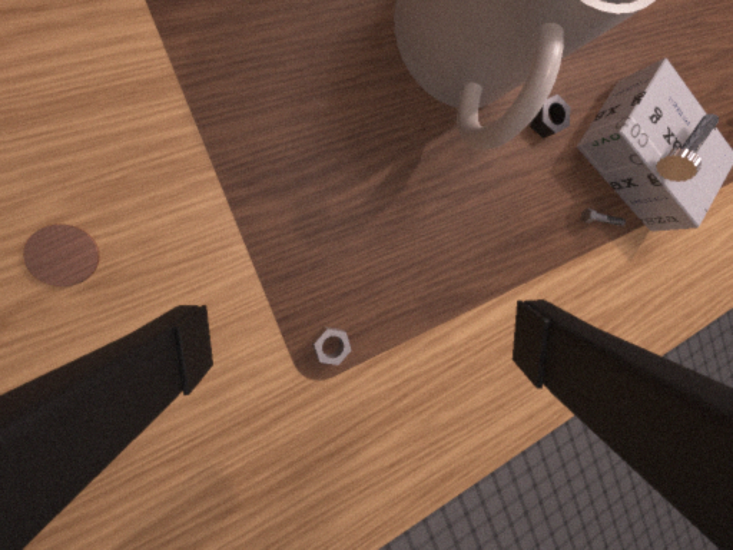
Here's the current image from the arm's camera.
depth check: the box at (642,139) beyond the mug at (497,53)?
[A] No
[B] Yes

[B] Yes

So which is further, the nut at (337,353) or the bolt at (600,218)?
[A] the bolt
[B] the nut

[A] the bolt

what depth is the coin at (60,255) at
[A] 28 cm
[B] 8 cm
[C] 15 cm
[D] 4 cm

[C] 15 cm

